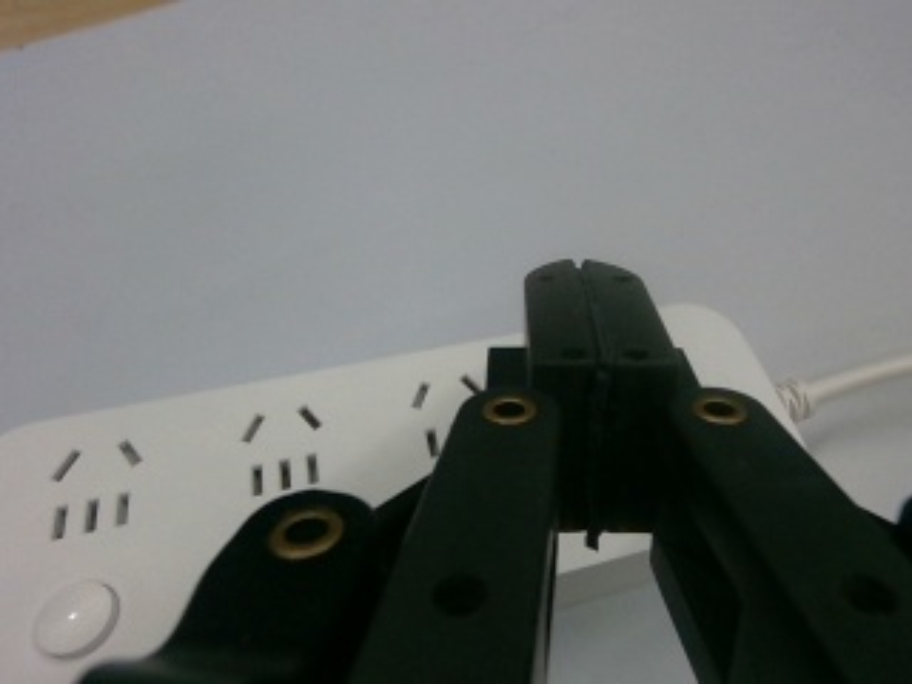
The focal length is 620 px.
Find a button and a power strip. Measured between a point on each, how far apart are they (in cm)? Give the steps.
Button: at (75, 619), depth ≈ 12.6 cm
Power strip: at (98, 505), depth ≈ 14.1 cm
Difference across the image ≈ 2.0 cm
Depth difference = 14.1 - 12.6 = 1.5 cm
Distance = sqrt(difference across the image^2 + depth difference^2) = sqrt(2.0^2 + 1.5^2) = 2.5 cm
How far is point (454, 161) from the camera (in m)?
0.270
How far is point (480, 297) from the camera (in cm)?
22.6
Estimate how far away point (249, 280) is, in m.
0.224
